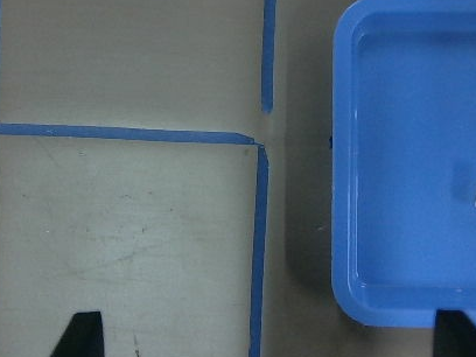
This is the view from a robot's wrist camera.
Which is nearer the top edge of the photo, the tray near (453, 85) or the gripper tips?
The tray near (453, 85).
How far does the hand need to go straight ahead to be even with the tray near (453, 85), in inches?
12
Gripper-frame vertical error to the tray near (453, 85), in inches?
2 up
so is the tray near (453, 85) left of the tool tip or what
Nope.
